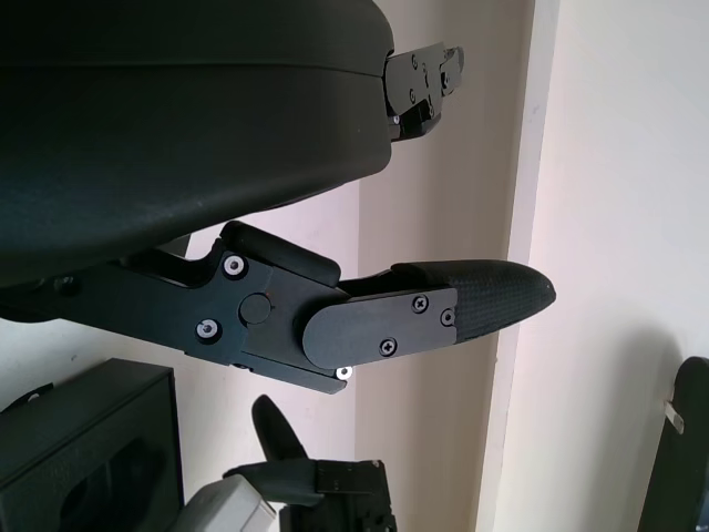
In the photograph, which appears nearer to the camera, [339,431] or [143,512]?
[143,512]

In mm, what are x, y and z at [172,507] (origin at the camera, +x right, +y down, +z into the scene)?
(-81, 109, 193)

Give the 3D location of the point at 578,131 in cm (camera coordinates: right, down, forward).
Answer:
(26.8, -15.6, 51.2)

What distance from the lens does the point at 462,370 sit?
0.597 m

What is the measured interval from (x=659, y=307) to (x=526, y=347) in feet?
0.584

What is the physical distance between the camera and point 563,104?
19.84 inches

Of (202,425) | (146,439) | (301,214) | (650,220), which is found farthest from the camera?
(650,220)

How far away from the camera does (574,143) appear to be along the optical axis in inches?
20.33

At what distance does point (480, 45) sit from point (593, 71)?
133mm

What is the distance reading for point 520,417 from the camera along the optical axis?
0.637 meters

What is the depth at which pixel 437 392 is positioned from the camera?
2.008ft

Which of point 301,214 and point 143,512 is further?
point 301,214

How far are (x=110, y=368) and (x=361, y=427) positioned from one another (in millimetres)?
510

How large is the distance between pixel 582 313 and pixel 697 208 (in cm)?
18.4

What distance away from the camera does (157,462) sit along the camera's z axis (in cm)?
18.1

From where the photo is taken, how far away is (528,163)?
0.483 metres

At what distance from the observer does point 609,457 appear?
649 millimetres

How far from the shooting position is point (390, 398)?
62.2 centimetres

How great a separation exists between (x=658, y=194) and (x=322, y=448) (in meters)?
0.504

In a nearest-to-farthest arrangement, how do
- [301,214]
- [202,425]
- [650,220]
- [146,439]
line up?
[146,439] → [202,425] → [301,214] → [650,220]

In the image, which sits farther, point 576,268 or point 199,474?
point 576,268

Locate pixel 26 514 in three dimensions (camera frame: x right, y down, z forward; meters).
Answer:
(-0.096, 0.074, 0.128)

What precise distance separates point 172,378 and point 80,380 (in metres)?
0.035
